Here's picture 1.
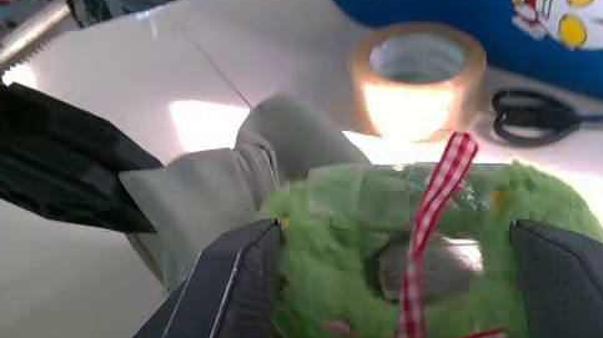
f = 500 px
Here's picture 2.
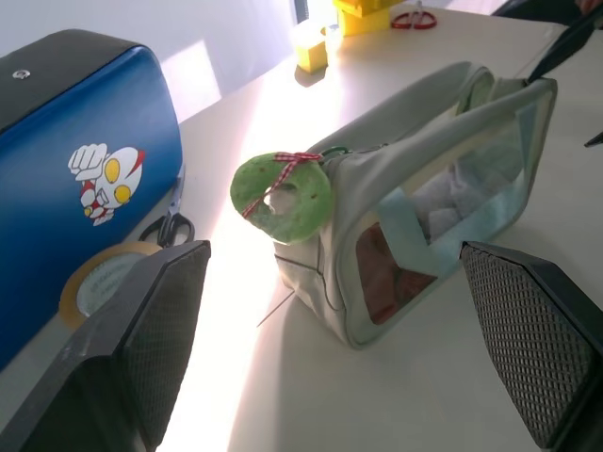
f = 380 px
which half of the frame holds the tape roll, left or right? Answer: Left
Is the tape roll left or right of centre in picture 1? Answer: Right
